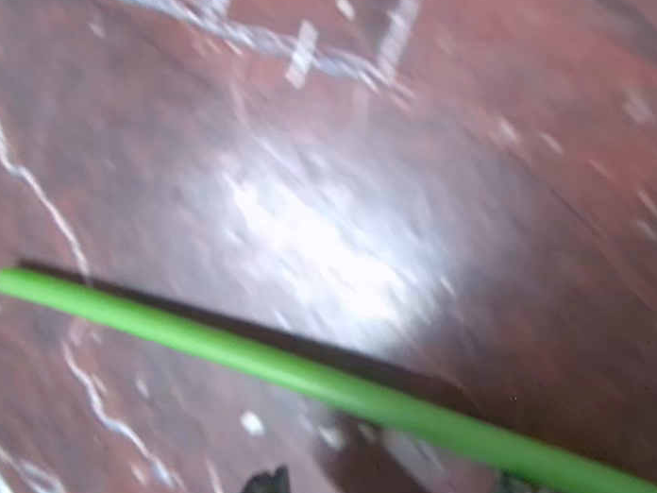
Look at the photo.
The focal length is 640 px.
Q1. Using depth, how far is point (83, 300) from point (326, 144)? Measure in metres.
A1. 0.060

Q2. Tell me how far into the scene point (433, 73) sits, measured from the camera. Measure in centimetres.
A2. 9.2

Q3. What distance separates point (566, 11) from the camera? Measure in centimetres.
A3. 8.2

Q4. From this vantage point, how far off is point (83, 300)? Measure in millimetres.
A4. 130

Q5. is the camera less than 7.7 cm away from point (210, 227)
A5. No

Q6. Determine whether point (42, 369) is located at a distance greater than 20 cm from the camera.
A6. No

